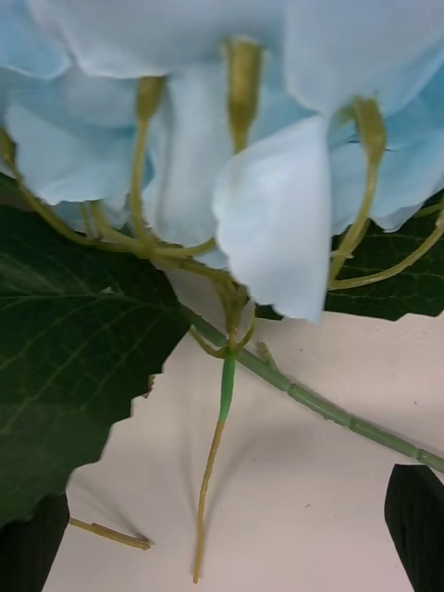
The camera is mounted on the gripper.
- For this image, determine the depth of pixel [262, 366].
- 15.5cm
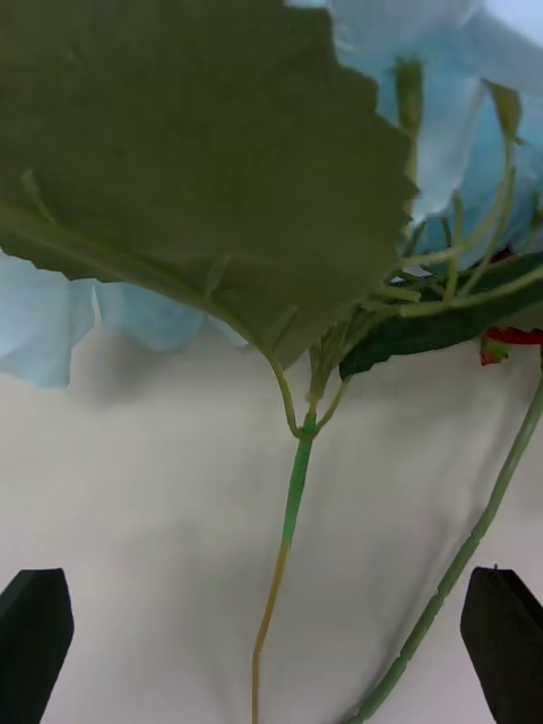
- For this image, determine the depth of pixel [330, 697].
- 19.3cm
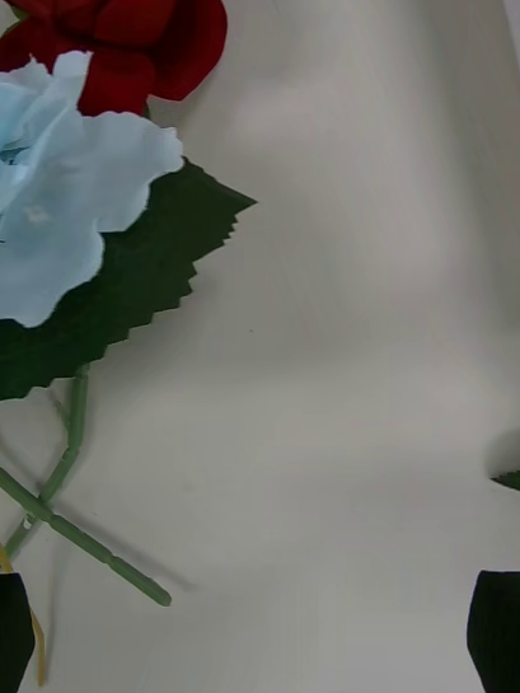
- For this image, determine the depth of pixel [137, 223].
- 11.4cm
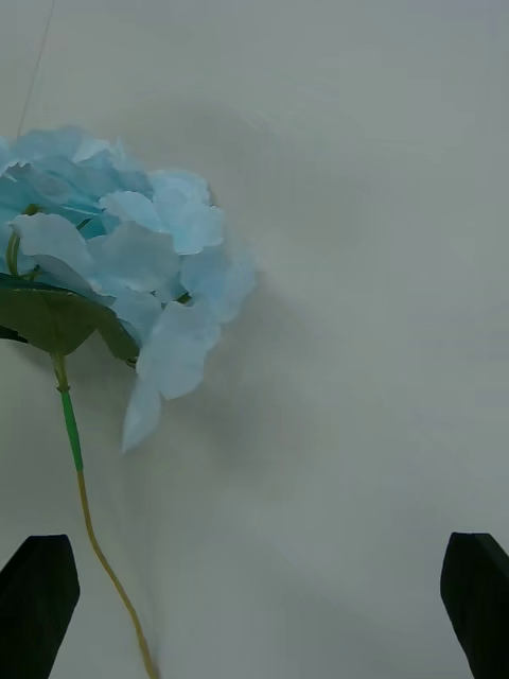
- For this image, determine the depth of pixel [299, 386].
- 21.9cm
